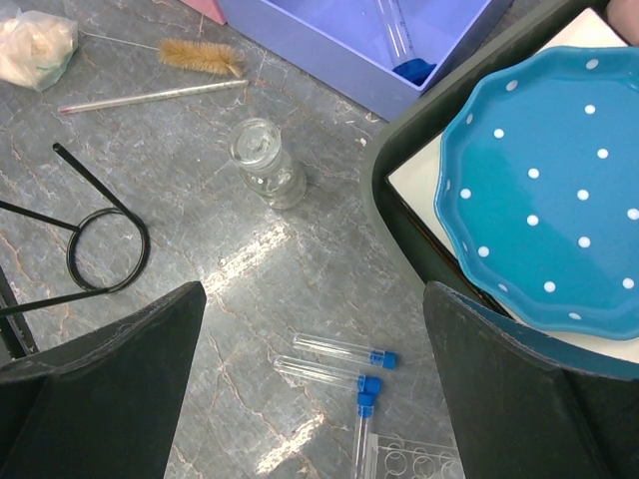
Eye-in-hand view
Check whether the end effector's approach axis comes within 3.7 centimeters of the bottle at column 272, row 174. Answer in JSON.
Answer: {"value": false}
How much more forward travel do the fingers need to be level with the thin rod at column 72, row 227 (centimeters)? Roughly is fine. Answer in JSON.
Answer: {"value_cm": 17}
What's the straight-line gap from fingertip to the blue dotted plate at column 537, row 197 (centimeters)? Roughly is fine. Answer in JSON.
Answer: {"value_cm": 20}
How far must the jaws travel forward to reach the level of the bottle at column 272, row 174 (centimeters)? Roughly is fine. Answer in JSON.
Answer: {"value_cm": 14}
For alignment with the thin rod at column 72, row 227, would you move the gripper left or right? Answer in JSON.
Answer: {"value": "left"}
